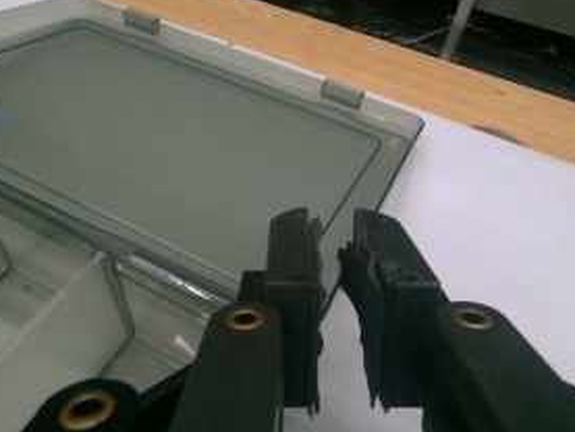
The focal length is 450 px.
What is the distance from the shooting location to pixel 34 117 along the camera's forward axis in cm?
18.2

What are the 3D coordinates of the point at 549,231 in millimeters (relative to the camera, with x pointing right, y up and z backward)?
(106, -6, -181)

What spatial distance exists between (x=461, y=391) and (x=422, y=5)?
6.316 feet

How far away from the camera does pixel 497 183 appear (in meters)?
0.197

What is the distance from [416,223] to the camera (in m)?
0.178

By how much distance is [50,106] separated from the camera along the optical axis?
18.9 cm

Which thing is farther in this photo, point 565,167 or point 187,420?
point 565,167

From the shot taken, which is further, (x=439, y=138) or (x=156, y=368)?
(x=439, y=138)

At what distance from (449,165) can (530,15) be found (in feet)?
4.644

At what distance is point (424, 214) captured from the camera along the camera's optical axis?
181mm

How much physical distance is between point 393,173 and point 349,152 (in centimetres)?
2.1

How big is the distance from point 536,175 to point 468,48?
1706 millimetres

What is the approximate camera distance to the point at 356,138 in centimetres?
20.3

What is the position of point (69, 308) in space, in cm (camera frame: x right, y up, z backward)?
(-4.8, -2.0, -10.0)

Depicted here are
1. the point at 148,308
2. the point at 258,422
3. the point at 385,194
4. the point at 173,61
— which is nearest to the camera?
the point at 258,422

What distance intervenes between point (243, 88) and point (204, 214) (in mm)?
87

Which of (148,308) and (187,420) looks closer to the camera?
(187,420)

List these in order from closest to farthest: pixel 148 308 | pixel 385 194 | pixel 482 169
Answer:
pixel 148 308 < pixel 385 194 < pixel 482 169

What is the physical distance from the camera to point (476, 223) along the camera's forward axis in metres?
0.181

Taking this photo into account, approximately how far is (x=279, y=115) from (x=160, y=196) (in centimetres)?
7.3

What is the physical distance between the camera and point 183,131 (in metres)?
0.191

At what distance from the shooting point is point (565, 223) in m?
0.185

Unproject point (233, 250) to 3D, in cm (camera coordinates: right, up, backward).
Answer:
(-1.7, -1.1, -14.6)
